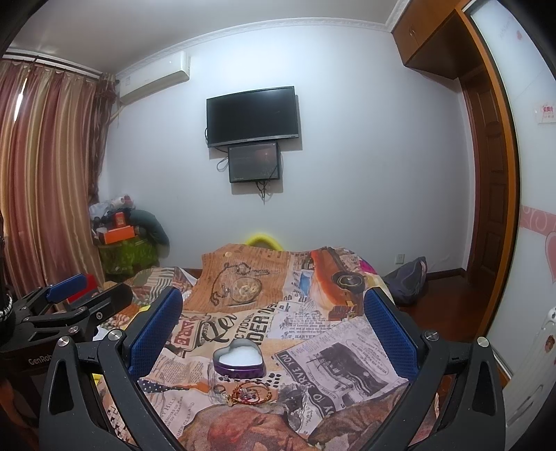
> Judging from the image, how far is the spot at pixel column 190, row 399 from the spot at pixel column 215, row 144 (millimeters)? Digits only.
1661
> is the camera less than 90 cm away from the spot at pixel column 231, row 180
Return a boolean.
false
